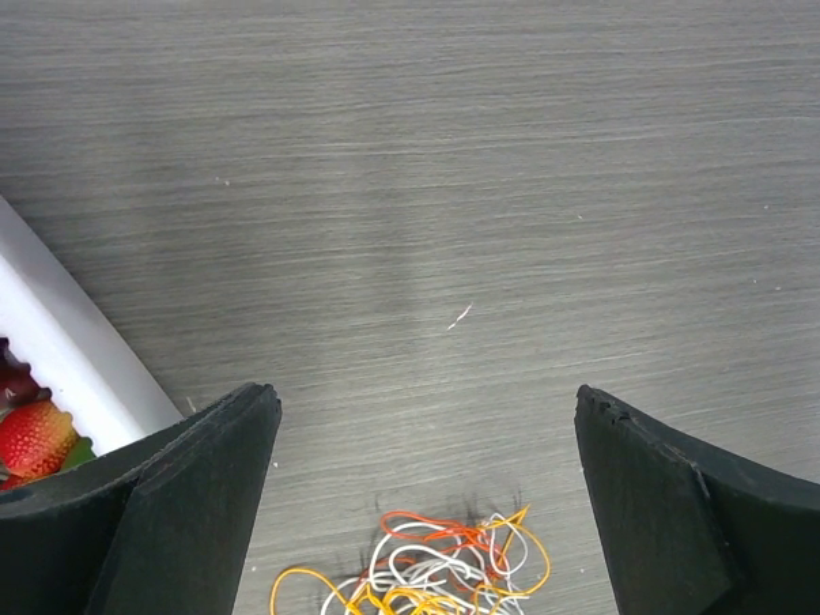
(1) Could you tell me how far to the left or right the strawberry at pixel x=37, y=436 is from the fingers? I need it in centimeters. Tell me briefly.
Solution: 19.3 cm left or so.
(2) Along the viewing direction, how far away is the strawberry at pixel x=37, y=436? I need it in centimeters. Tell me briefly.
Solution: Around 26.1 cm.
